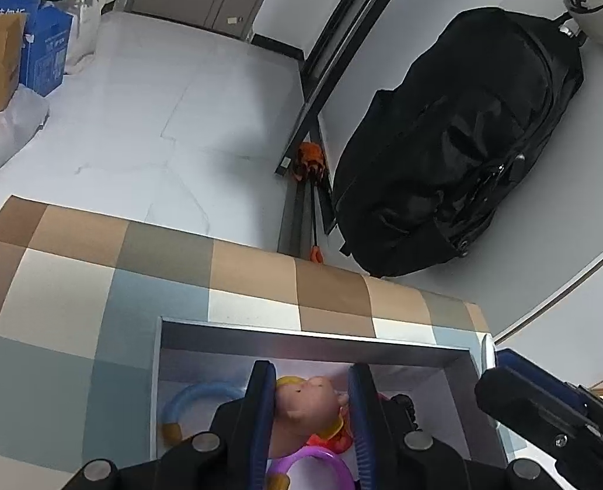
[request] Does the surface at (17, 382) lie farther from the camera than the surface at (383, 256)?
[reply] no
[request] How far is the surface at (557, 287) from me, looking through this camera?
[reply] 35.5 centimeters
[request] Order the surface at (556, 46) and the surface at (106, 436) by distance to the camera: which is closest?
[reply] the surface at (106, 436)
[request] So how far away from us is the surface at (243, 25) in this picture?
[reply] 196.7 centimeters
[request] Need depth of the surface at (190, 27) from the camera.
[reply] 185.9 centimeters
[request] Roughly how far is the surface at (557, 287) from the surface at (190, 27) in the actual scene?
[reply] 228.6 centimeters
